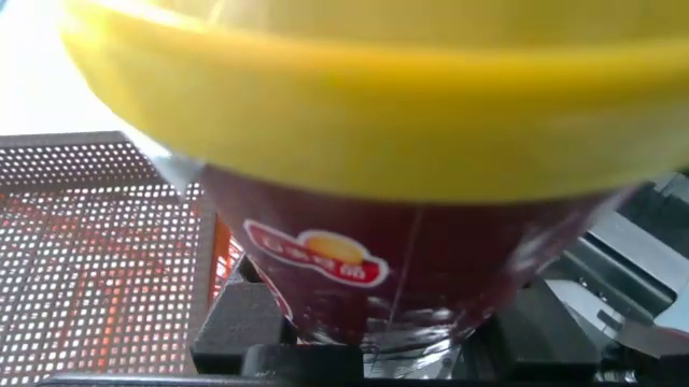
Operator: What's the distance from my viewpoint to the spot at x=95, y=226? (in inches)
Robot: 17.7 inches
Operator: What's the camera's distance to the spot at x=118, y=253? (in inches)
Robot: 17.2 inches
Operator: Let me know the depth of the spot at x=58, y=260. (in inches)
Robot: 17.0 inches
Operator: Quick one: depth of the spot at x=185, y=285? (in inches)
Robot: 16.6 inches
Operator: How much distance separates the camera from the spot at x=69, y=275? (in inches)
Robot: 16.7 inches
